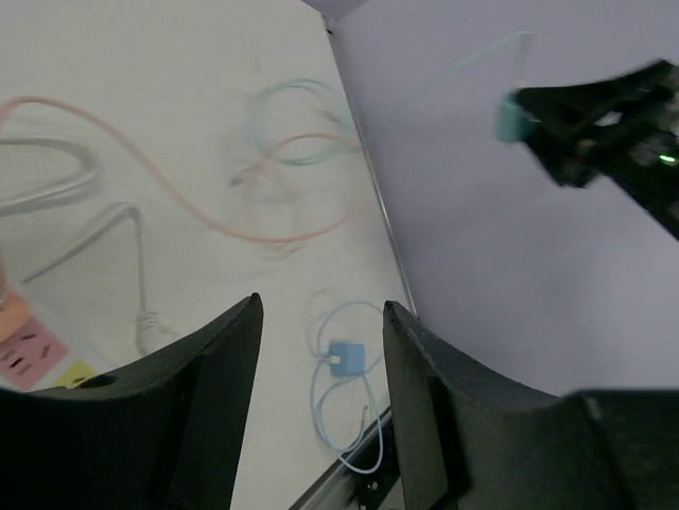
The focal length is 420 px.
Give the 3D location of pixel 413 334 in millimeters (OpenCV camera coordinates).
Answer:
(19, 20, 107)

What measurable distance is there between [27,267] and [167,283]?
0.11 meters

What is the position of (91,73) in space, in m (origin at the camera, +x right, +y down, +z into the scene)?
(-0.220, -0.165, 0.368)

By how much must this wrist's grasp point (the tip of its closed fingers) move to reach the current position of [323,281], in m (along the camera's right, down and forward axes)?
(-0.015, 0.014, 0.427)

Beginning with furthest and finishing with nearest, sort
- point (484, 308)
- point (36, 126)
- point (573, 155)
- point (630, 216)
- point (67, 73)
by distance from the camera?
point (484, 308) > point (630, 216) > point (573, 155) > point (67, 73) > point (36, 126)

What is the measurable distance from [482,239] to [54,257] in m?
0.67

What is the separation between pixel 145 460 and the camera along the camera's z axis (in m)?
0.06

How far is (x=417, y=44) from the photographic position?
767 millimetres

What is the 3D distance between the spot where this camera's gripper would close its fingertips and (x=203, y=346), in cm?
5.9

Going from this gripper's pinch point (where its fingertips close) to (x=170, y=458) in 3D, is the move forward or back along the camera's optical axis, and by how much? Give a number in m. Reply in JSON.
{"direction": "back", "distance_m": 0.079}

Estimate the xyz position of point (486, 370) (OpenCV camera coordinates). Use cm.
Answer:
(3.1, 2.4, 8.7)

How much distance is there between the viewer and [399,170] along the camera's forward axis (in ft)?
2.72

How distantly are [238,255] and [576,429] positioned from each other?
1.461 feet

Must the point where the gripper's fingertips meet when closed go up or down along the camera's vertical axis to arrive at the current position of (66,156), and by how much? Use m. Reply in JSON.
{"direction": "up", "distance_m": 0.099}

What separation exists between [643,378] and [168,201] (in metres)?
0.76

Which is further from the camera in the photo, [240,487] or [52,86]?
[240,487]

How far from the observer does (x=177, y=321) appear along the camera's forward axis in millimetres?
380

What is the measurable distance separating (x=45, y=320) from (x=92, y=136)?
172 mm

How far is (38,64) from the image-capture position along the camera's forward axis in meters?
0.33

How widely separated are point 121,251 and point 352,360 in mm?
313

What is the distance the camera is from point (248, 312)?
0.13 m

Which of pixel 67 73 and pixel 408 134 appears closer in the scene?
pixel 67 73

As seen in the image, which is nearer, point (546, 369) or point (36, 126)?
point (36, 126)

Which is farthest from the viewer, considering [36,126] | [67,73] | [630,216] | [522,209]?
[522,209]

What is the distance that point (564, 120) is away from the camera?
38.0 centimetres

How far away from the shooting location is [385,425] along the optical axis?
0.60 metres

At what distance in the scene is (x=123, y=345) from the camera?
1.096 feet
